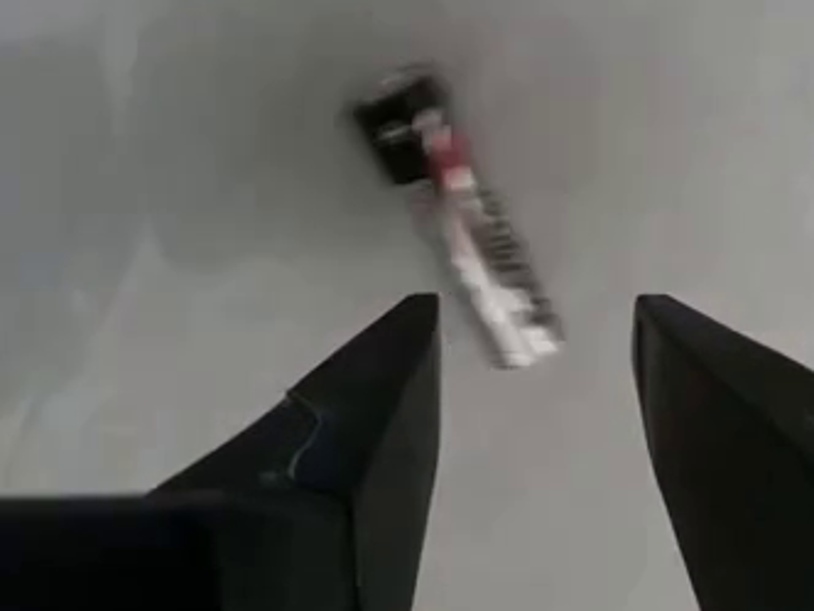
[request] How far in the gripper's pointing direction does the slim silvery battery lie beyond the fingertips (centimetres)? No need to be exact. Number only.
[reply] 2
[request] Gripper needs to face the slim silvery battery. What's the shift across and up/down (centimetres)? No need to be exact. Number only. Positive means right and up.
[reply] -1, +1
